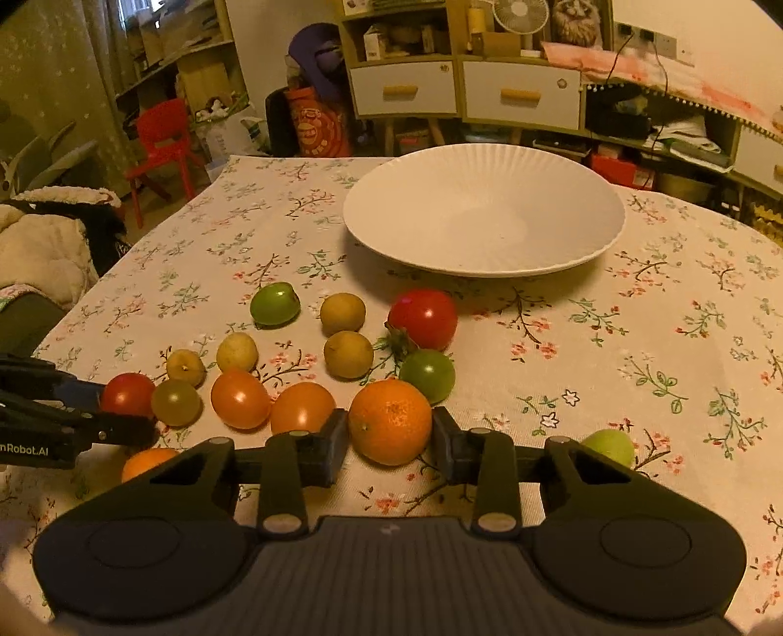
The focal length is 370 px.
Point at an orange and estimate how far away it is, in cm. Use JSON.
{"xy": [390, 421], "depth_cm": 14.3}
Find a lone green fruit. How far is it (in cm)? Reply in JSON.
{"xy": [610, 445], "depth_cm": 12.4}
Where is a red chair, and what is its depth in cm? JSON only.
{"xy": [162, 142], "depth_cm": 132.8}
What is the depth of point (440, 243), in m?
0.265
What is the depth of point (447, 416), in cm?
13.1
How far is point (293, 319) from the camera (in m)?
0.243
